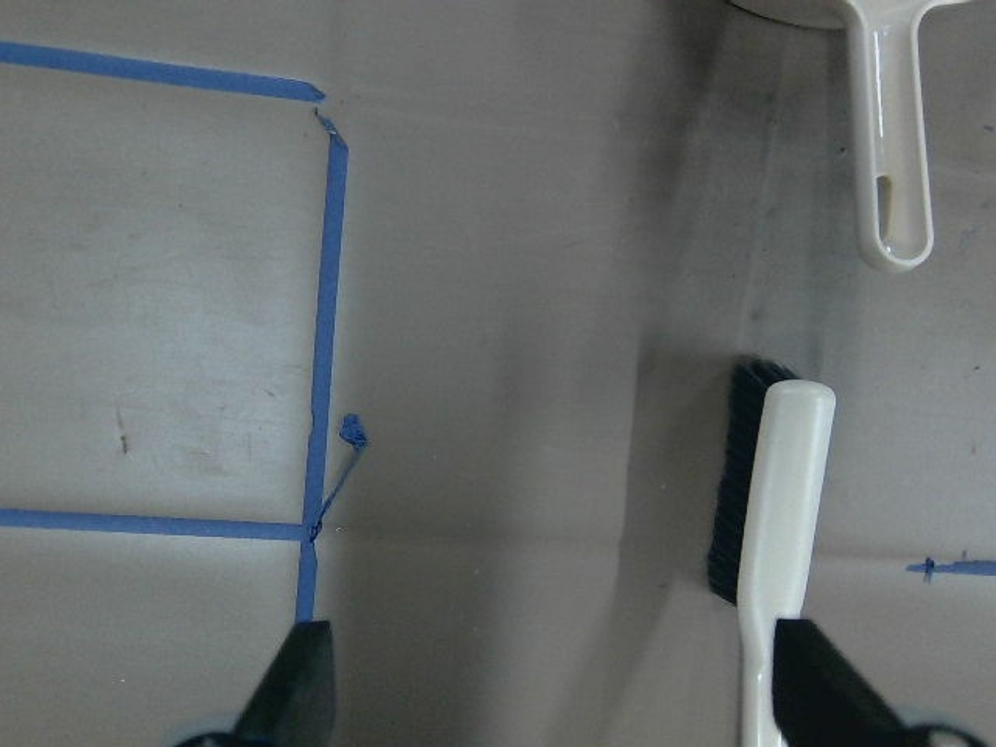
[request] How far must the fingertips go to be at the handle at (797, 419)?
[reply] Close to 10.2in.
